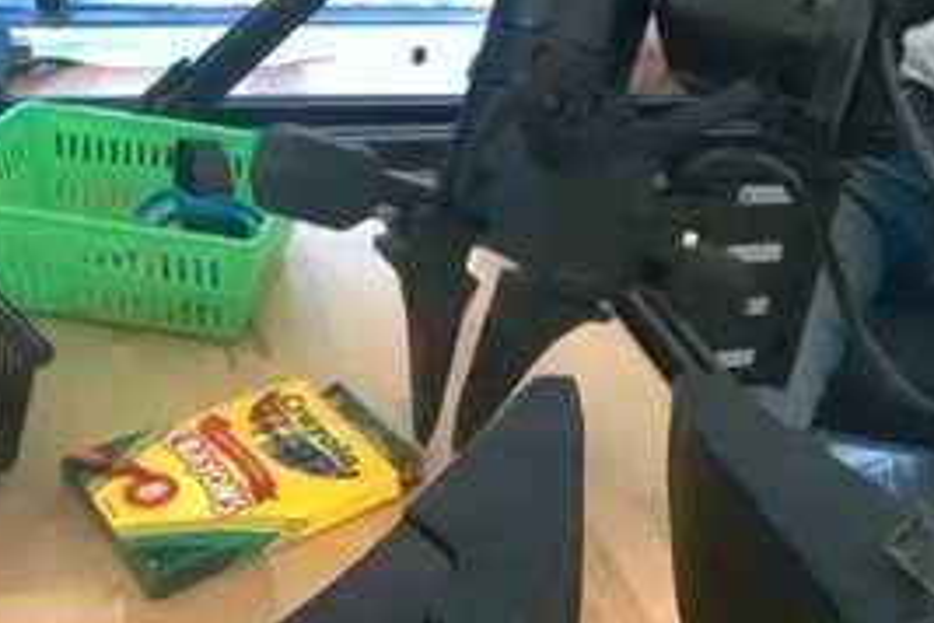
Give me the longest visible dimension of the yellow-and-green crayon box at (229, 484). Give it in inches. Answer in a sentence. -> The true length of the yellow-and-green crayon box at (229, 484), not its pixel size, is 4.4 inches.
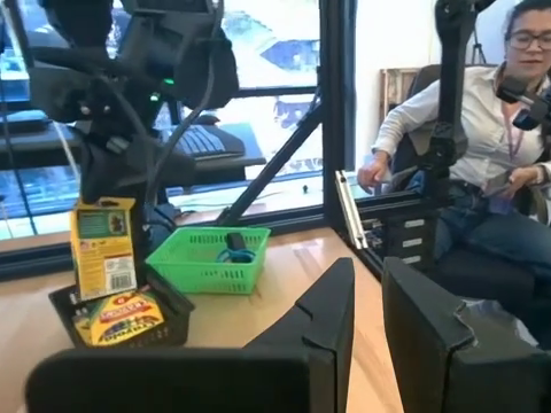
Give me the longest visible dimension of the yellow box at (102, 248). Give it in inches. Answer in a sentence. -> The true length of the yellow box at (102, 248), not its pixel size, is 4.5 inches.
